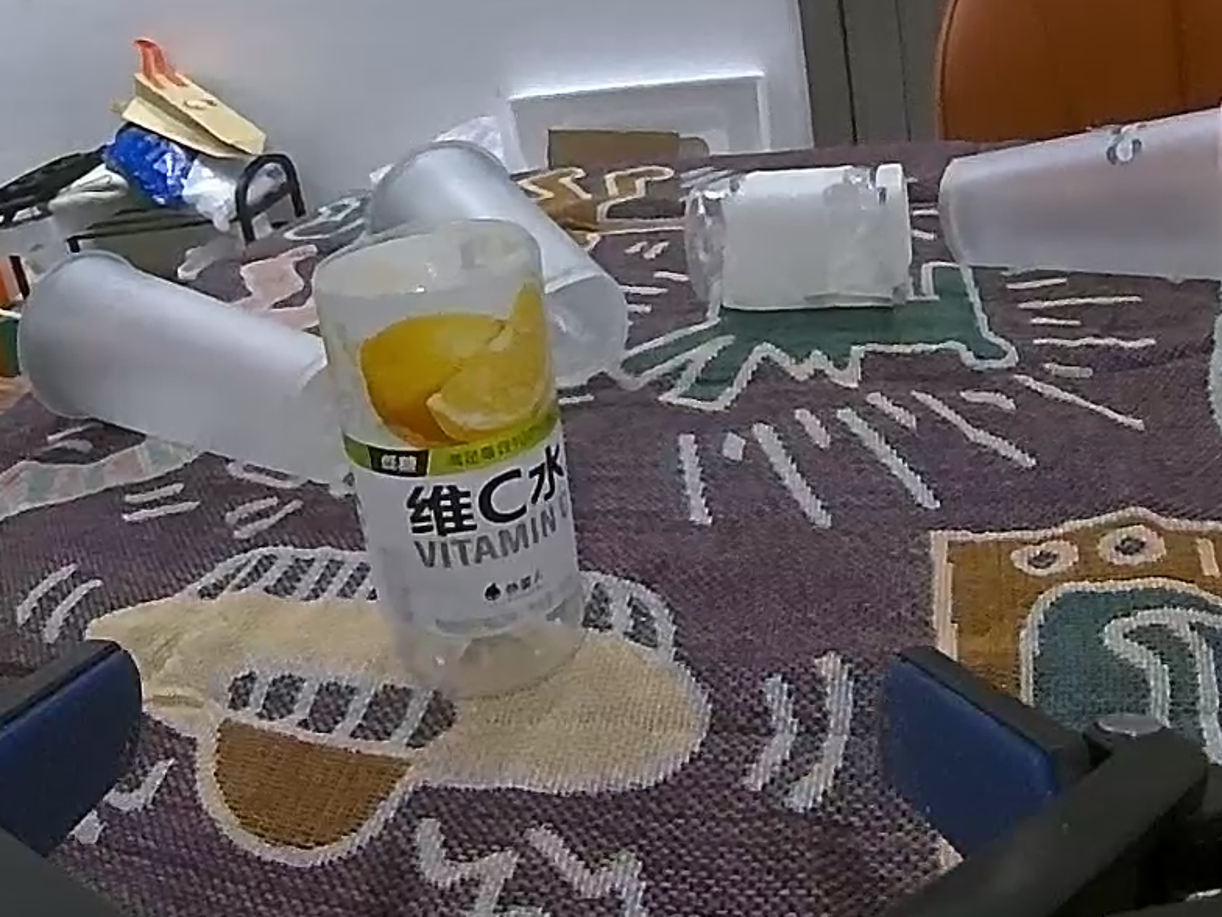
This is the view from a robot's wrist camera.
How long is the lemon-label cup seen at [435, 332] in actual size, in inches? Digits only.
5.2
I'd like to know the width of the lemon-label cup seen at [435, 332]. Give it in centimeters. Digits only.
5.5
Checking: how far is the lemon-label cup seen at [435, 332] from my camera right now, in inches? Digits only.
11.1
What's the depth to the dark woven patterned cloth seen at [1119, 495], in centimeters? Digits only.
34.5
